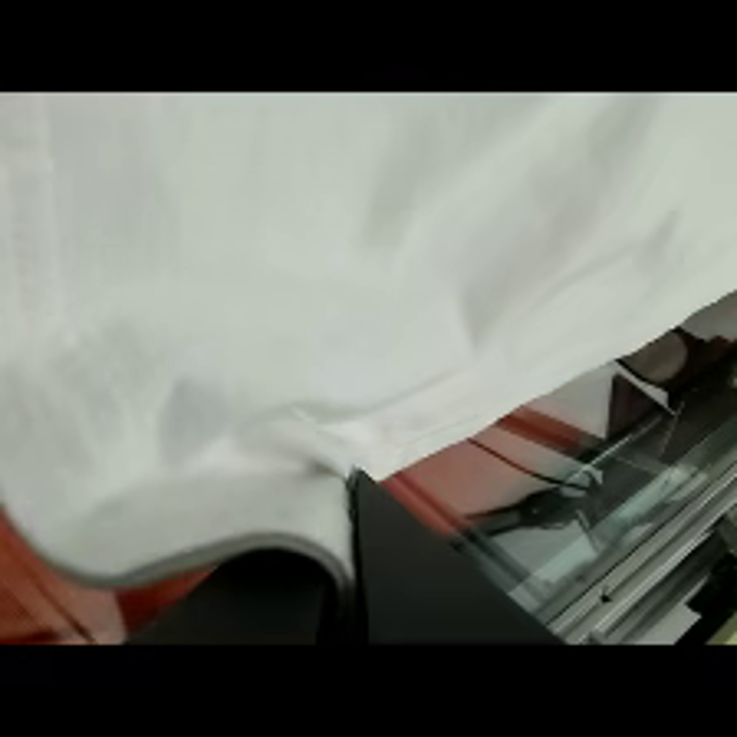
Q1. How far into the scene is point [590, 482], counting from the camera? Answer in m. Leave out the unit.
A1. 0.419

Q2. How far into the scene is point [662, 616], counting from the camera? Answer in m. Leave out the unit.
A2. 0.649

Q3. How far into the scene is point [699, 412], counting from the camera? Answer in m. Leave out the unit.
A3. 0.463

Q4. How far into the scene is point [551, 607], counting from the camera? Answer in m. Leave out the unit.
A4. 0.469

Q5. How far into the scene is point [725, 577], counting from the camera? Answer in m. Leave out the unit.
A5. 0.693

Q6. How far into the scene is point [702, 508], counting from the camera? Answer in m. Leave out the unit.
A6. 0.565

